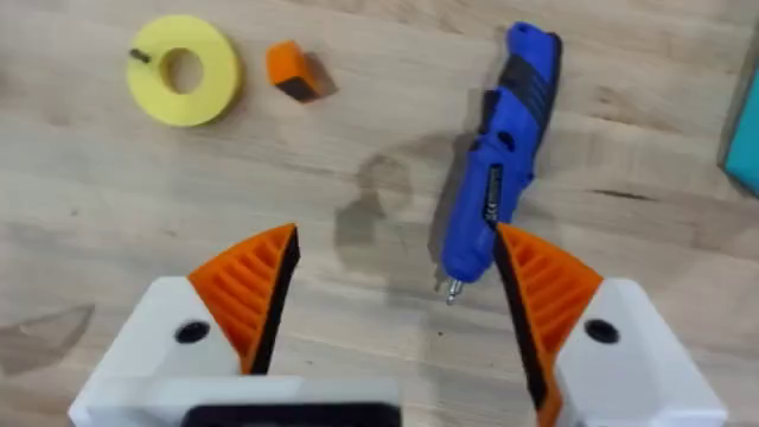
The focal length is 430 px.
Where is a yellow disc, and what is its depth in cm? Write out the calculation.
Pixel: (174, 33)
Edge pixels: (127, 70), (238, 70)
Apparent size = 238 - 127 = 111 px
True size ~ 9.1 cm
Depth = focal length * true size / apparent size = 430 * 9.1 / 111 = 35.3 cm
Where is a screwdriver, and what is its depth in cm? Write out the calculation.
Pixel: (517, 104)
Edge pixels: (467, 282), (538, 28)
Apparent size = sqrt((538 - 467)**2 + (282 - 28)**2) = 264 px
True size ~ 20.0 cm
Depth = focal length * true size / apparent size = 430 * 20.0 / 264 = 32.6 cm
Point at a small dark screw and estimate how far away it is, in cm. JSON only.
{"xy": [135, 52], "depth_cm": 33.5}
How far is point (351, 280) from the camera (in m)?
0.383
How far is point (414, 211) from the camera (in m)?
0.376
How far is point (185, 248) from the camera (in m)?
0.382
